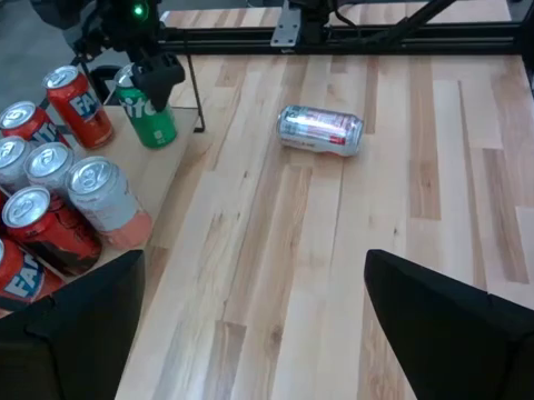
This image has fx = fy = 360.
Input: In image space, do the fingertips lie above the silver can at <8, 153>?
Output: No.
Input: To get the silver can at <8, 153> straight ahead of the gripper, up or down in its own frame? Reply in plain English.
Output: In the gripper's own frame, pointing straight at the silver can at <8, 153> requires the gripper to move down.
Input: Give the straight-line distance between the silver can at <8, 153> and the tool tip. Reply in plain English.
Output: The Euclidean distance from the gripper fingertips to the silver can at <8, 153> is 44.2 cm.
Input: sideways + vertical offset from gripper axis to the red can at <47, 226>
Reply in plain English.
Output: To line the gripper up with the red can at <47, 226> in its own frame, it should move 20.0 cm to the left and 10.0 cm down.
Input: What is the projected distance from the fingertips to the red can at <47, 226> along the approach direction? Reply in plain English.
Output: The along-axis distance from the fingertips to the red can at <47, 226> works out to 25.6 cm.
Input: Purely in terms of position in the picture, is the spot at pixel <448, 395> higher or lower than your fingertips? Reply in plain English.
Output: The spot at pixel <448, 395> is lower in the picture.
